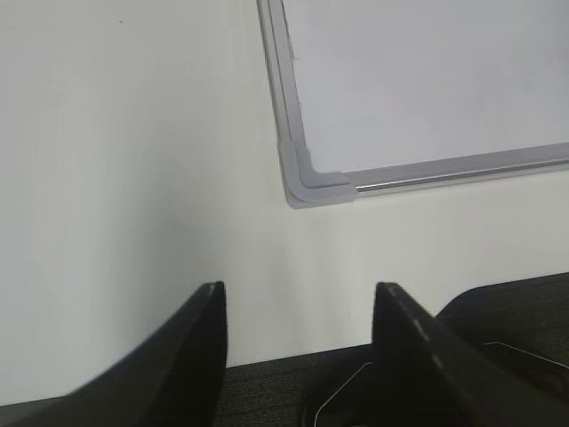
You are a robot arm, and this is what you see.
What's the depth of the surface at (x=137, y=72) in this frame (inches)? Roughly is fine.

Roughly 13 inches

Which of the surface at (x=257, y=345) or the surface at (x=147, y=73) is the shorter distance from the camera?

The surface at (x=257, y=345)

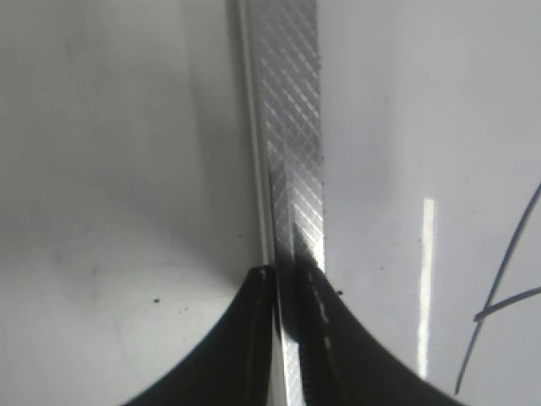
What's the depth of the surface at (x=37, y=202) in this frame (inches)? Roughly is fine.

Roughly 4 inches

